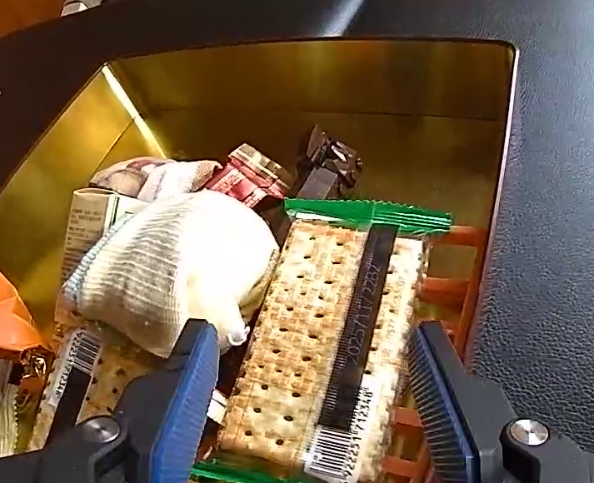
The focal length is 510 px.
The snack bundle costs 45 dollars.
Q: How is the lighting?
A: It is bright, with shiny reflections on the gold lining and the black surface.
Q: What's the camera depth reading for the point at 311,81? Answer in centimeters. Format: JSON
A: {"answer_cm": 28.0}
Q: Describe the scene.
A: A gripper with two dark, blue-edged fingers reaches into a gold-lined opening in a black, leather-textured surface. Inside are clear-wrapped crackers, a bundle of pale knitted fabric and other assorted small items. Part of an orange item shows at the left edge.
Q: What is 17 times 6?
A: 102
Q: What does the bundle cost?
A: 45 dollars
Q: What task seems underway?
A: The gripper seems to be picking up or placing a wrapped pack of crackers.
